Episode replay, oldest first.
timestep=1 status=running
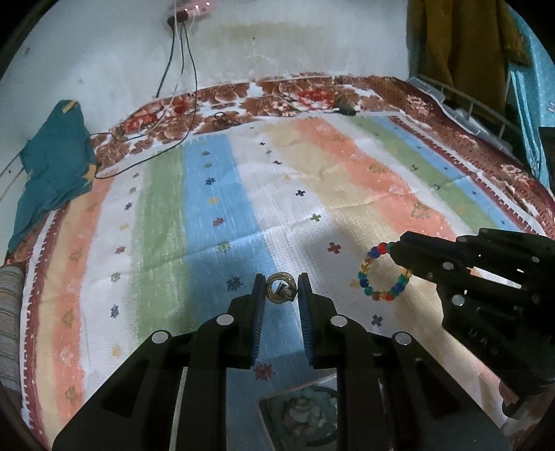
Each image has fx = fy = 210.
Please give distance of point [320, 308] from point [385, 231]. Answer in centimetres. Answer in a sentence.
They're about 26.2 centimetres apart.

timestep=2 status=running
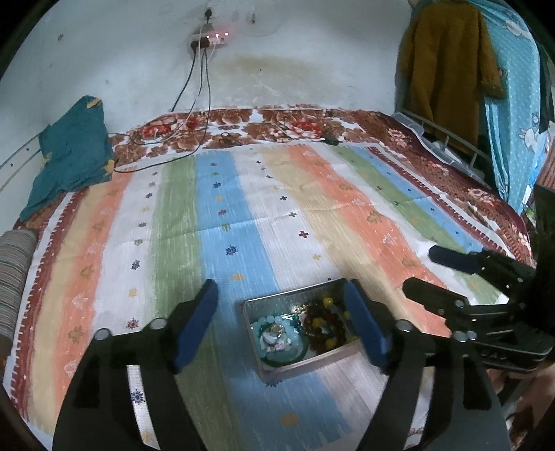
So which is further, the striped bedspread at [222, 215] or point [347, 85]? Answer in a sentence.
Point [347, 85], it's more distant.

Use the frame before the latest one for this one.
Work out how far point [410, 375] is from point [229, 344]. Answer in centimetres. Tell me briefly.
About 6.5 centimetres, straight-line.

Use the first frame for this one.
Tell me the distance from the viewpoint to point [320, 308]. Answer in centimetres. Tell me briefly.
Somewhere near 9.0 centimetres.

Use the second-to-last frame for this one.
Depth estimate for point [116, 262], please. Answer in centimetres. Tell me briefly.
Approximately 27.4 centimetres.

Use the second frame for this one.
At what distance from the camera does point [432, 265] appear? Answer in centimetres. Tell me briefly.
About 38.0 centimetres.

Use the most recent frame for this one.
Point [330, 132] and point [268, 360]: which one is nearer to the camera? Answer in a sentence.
The closer one is point [268, 360].

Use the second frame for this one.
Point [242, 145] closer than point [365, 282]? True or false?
false

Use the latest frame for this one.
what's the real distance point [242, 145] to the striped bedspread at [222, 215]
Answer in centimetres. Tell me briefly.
Estimated: 41.0 centimetres.

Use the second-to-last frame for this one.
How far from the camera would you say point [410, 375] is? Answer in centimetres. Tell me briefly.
4.6 centimetres from the camera.

